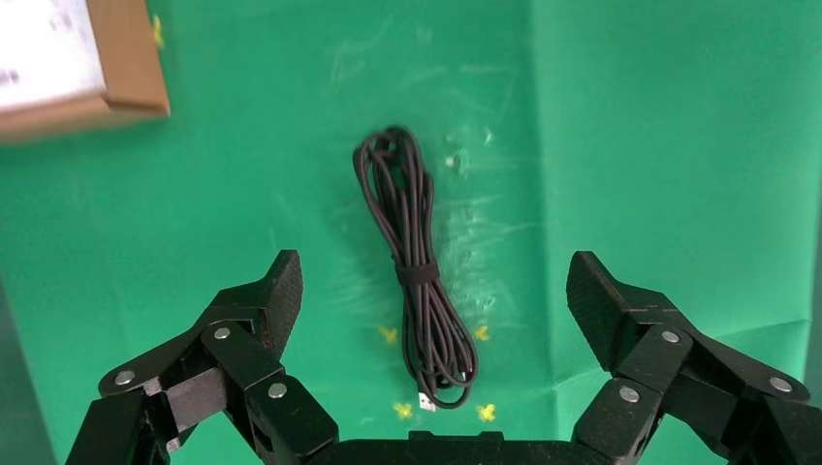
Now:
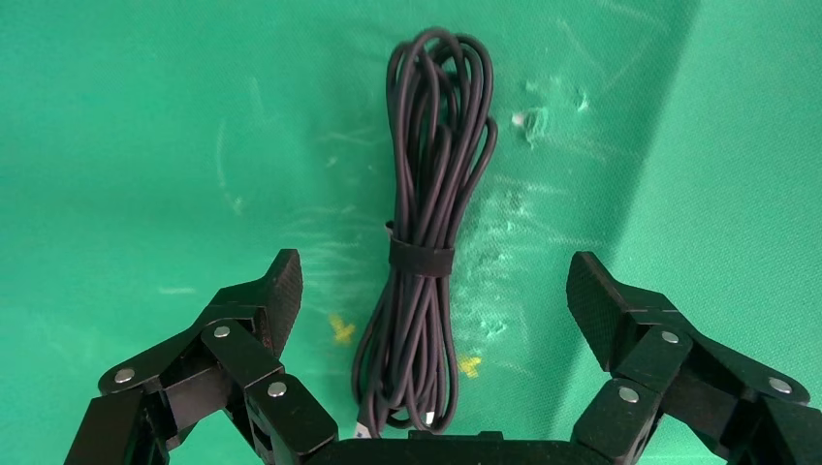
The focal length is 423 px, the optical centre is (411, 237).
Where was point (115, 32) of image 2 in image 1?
[195, 196]
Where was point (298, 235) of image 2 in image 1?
[341, 281]
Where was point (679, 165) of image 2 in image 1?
[568, 152]
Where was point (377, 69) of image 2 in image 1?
[348, 162]
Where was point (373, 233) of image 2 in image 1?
[384, 265]
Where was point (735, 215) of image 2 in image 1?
[622, 171]
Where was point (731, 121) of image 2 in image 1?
[591, 112]
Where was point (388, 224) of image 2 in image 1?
[391, 256]
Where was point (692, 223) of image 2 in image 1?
[593, 187]
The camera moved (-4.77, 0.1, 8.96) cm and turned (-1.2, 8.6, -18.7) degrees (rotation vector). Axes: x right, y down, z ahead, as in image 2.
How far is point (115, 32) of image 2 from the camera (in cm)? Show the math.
In image 1: (195, 196)
Lens distortion: small
With the camera's turn undone = (195, 196) rotated by (1.2, -8.6, 18.7) degrees = (137, 98)
Parallax in y = 98 - 32 = 66 px
Pixels from centre = 98 - 237 = -139 px
Depth = (focal length * move down - pixels from centre * move ahead) / parallax = (423 * 0.1 - (-139) * 8.96) / 66 = (42.3 - (-1245.44)) / 66 = 1287.74 / 66 = 19.5 cm
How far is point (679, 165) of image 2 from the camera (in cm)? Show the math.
In image 1: (568, 152)
Lens distortion: small
With the camera's turn undone = (568, 152) rotated by (1.2, -8.6, 18.7) degrees = (520, 190)
Parallax in x = 520 - 679 = -159 px
Pixels from centre = 520 - 411 = 109 px
Depth = (focal length * move right - pixels from centre * move ahead) / parallax = (423 * (-4.77) - 109 * 8.96) / (-159) = (-2017.71 - 976.64) / (-159) = -2994.35 / (-159) = 18.8 cm
